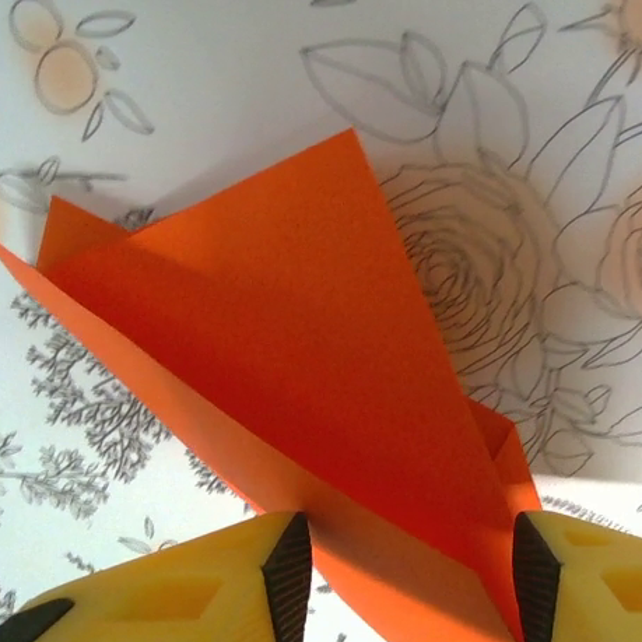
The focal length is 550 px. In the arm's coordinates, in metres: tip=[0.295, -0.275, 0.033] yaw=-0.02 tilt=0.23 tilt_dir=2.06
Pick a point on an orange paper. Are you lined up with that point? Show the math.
Orange paper: pixel (263, 318)
Where the gripper would land: (411, 532)
Gap right in the picture ≈ -0.027 m
Gap up in the picture ≈ 0.036 m
Picture right, in the arm's axes = (cos(yaw), sin(yaw)) = (cos(-0.02), sin(-0.02)) = (1.000, -0.020)
Picture up, in the arm's axes = (-sin(yaw), cos(yaw)) = (0.020, 1.000)
Move = gap right · picture right + gap up · picture up = -0.027 · (1.000, -0.020) + 0.036 · (0.020, 1.000) = (-0.026, 0.037) m
New position = tip + move = (0.295, -0.275) + (-0.026, 0.037) = (0.269, -0.238) m
Length of the move = √((-0.026)² + 0.037²) = 0.045 m
Lined up (within 0.02 m)? 0.045 ≥ 0.02, so no
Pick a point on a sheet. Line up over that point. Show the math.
Sheet: pixel (609, 178)
Where the gripper would land: (411, 532)
Gap right in the picture ≈ 0.032 m
Gap up in the picture ≈ 0.059 m
Picture right, in the arm's axes = (cos(yaw), sin(yaw)) = (cos(-0.02), sin(-0.02)) = (1.000, -0.020)
Picture up, in the arm's axes = (-sin(yaw), cos(yaw)) = (0.020, 1.000)
Move = gap right · picture right + gap up · picture up = 0.032 · (1.000, -0.020) + 0.059 · (0.020, 1.000) = (0.033, 0.058) m
New position = tip + move = (0.295, -0.275) + (0.033, 0.058) = (0.328, -0.217) m
Length of the move = √(0.033² + 0.058²) = 0.067 m
Lined up before moving (within 0.02 m)? 0.067 ≥ 0.02, so no
